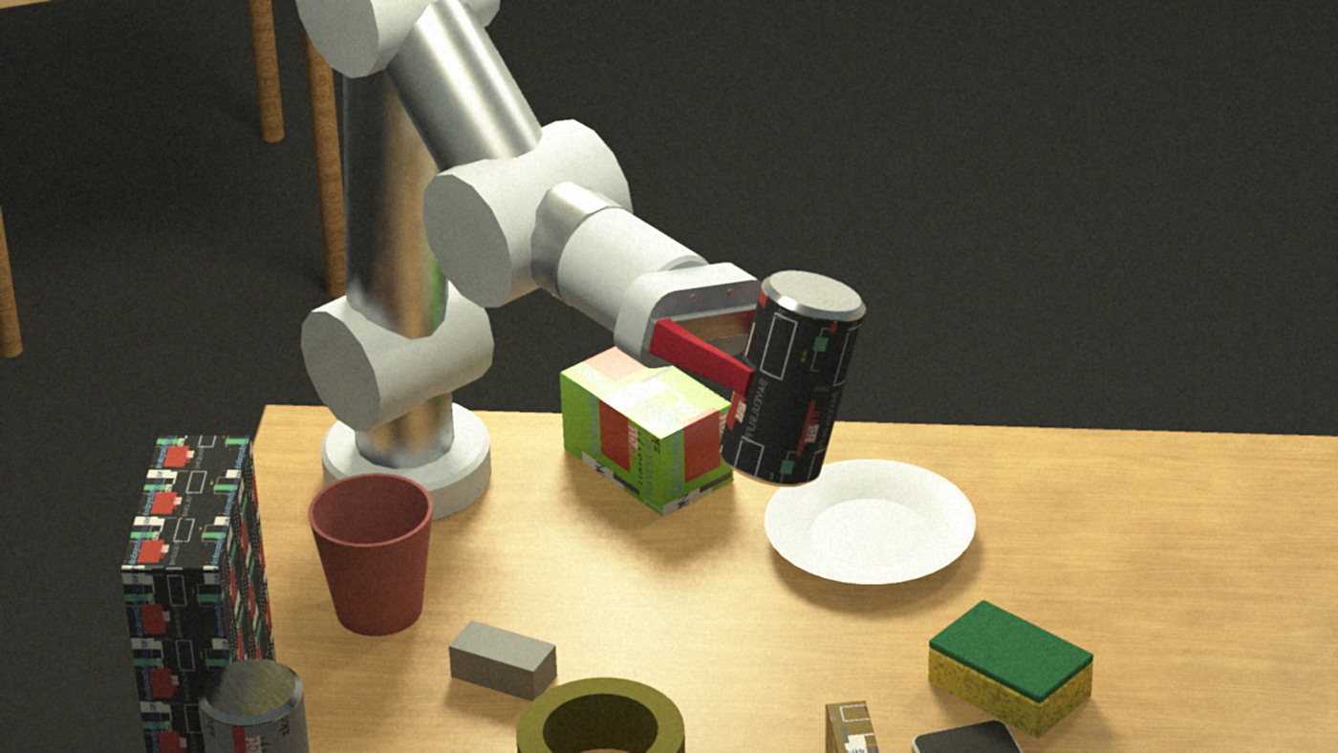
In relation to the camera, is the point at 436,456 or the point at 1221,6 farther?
the point at 1221,6

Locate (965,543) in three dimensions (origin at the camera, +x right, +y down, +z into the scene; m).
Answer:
(0.213, 0.120, 2.465)

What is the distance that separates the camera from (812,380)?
2.11m

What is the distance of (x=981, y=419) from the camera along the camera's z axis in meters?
3.72

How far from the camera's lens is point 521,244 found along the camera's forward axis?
2240 millimetres

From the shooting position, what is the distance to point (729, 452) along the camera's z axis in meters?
2.14

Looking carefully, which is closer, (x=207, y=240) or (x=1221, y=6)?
(x=207, y=240)

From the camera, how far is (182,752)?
7.382 ft

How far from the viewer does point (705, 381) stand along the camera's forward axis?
12.429 ft

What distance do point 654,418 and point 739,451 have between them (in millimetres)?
378

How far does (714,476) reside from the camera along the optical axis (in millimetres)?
2545

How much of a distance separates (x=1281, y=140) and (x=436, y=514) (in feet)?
6.39

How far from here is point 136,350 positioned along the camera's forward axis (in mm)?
3868

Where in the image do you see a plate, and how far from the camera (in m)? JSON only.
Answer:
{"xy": [871, 522], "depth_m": 2.509}

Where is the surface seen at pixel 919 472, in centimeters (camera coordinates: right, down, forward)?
(18.5, 7.1, 254.0)

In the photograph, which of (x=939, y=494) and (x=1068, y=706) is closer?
(x=1068, y=706)

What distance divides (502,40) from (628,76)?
195mm

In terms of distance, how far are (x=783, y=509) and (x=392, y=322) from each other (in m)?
0.32
